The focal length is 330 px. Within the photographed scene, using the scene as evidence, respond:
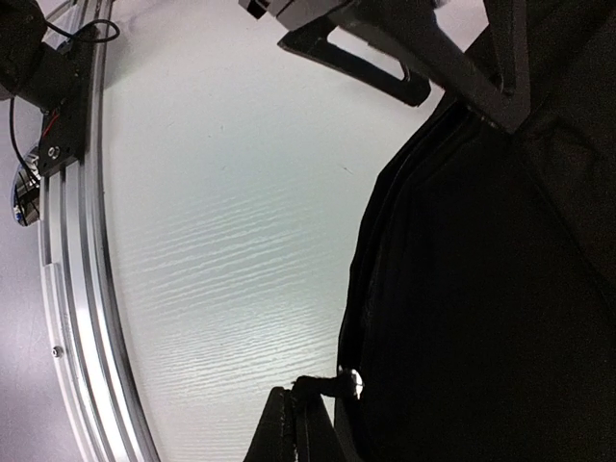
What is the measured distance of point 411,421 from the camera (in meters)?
0.17

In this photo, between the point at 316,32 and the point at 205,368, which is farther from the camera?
the point at 205,368

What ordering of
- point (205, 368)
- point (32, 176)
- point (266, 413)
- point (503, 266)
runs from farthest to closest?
point (32, 176) → point (205, 368) → point (503, 266) → point (266, 413)

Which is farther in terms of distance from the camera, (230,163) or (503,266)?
(230,163)

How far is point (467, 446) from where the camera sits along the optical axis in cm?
15.9

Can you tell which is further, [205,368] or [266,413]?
[205,368]

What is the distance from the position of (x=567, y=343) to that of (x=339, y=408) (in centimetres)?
14.6

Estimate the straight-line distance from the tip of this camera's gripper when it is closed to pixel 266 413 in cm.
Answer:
2.0

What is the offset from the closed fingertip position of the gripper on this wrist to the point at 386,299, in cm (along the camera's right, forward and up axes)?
(4.7, 9.0, 1.2)

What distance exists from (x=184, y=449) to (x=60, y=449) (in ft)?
0.54

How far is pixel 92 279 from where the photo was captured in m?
0.25

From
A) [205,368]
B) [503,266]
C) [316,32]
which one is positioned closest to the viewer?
[316,32]

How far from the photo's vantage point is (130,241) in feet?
0.85

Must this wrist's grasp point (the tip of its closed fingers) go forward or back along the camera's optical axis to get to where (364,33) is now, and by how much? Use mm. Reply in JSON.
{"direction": "back", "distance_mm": 25}

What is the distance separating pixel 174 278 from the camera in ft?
0.80

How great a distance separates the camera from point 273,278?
22.9 cm

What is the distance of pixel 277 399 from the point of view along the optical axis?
0.273ft

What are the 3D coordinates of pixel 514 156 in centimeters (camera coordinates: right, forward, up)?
(12.9, 16.9, 4.6)

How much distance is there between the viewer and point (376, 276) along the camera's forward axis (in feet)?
0.61

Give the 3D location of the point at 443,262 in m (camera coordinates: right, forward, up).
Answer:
(0.081, 0.176, -0.017)

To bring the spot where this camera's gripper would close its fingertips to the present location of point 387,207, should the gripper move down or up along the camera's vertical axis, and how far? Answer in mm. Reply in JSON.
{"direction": "up", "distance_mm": 65}

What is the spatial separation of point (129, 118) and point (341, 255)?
240 millimetres

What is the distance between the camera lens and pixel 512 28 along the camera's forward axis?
7.7 cm

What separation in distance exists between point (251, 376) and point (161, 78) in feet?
0.92

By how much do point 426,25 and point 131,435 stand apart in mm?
328

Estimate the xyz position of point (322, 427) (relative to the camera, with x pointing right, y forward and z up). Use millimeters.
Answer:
(5, 69, -46)

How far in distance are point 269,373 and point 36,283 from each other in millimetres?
259
